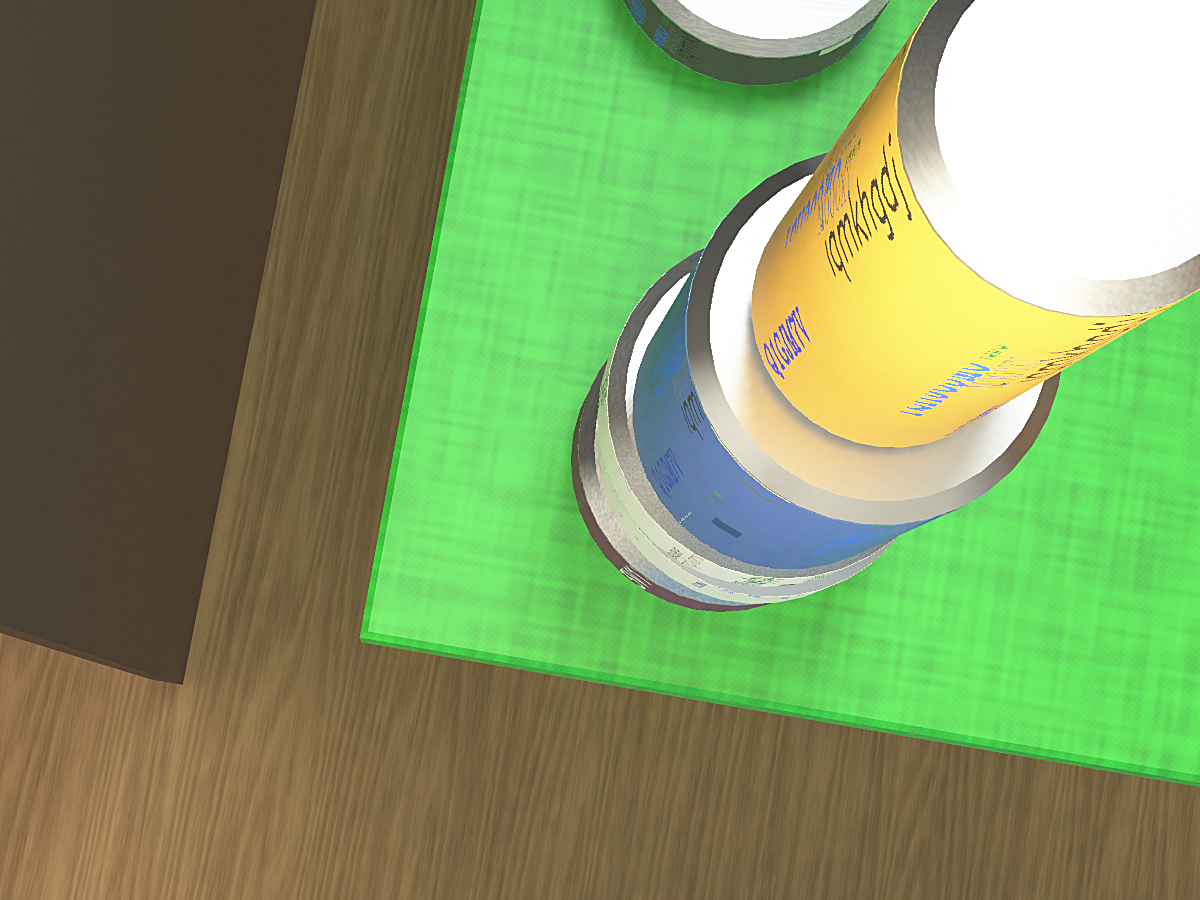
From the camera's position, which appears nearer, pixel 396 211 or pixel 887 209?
pixel 887 209

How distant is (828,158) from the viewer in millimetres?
355

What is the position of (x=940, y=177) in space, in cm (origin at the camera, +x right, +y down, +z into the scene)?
(4.5, -3.6, 29.1)

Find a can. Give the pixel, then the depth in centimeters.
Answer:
(988, 215), 29.0 centimeters

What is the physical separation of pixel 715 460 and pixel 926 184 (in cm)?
15.3

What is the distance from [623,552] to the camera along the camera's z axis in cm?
60.0

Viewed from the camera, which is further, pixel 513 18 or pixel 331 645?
pixel 331 645

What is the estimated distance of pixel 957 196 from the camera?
29.0 cm

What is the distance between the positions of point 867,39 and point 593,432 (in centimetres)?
15.4

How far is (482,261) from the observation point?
64.0cm

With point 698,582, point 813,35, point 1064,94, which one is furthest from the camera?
point 813,35

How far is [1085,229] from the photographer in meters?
0.29

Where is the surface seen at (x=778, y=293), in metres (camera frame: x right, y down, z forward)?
(0.031, -0.027, 0.390)

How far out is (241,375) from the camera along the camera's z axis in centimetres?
136.7

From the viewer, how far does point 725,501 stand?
46.2 centimetres

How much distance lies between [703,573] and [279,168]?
0.87 m

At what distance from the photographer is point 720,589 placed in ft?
1.87

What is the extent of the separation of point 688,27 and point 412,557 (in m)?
0.17
